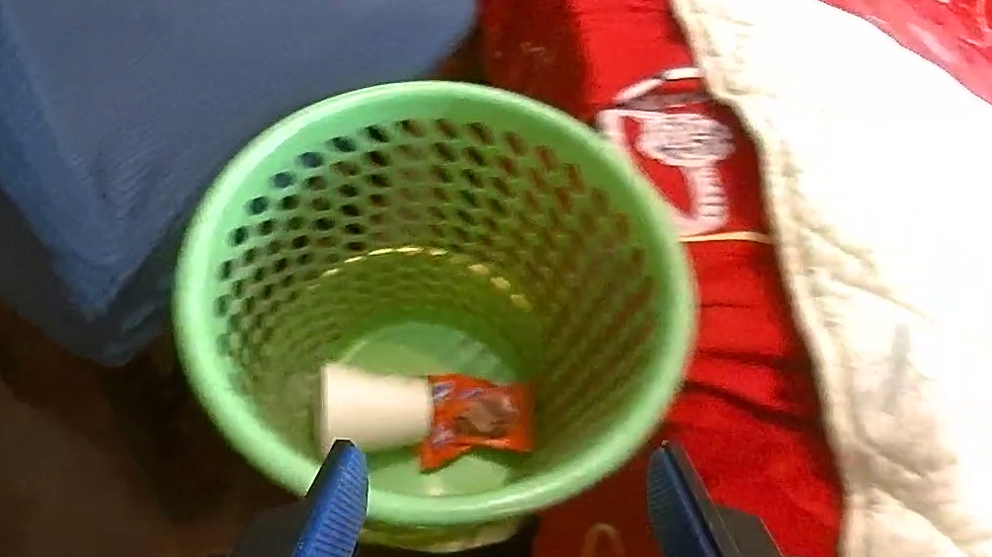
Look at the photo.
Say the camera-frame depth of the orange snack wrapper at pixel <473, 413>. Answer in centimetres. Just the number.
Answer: 48.2
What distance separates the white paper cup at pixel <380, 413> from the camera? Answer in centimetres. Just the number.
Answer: 44.0
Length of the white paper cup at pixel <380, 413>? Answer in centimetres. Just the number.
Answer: 8.6
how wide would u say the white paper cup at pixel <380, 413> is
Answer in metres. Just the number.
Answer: 0.057
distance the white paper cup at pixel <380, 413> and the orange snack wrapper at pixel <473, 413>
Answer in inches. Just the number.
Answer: 3.1
